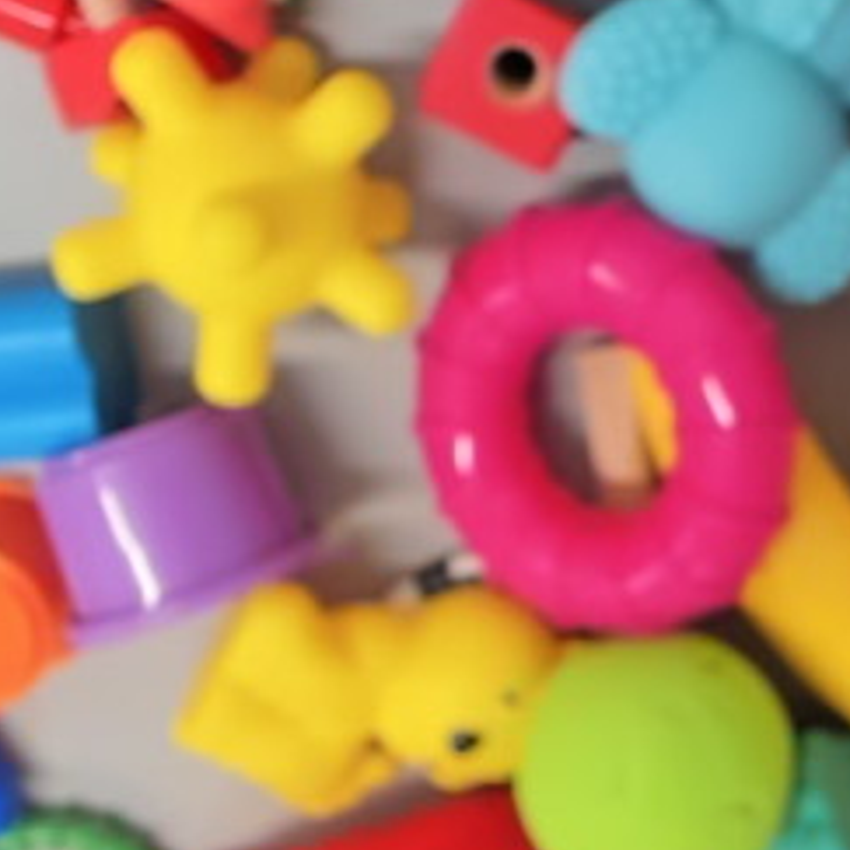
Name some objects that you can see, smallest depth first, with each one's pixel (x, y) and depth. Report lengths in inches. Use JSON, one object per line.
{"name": "purple cup", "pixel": [176, 515], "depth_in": 14.7}
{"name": "magenta ring toy", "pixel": [676, 561], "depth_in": 14.7}

